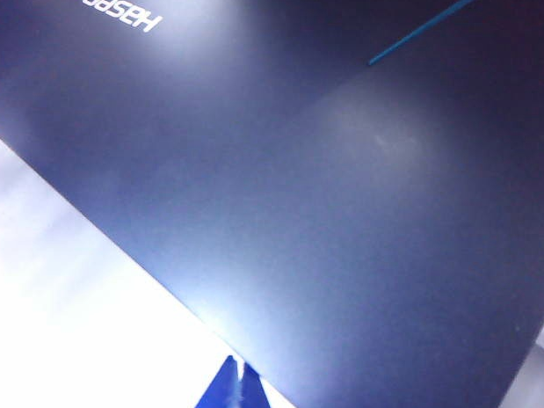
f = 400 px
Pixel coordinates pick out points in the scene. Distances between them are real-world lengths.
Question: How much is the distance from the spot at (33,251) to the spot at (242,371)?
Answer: 185 mm

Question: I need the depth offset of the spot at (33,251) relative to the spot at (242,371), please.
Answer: 136 mm

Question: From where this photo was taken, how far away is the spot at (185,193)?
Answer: 117 mm

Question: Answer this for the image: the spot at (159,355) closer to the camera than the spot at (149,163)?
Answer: no

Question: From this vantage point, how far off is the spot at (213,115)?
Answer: 126 mm

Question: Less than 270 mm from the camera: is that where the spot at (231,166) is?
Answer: yes

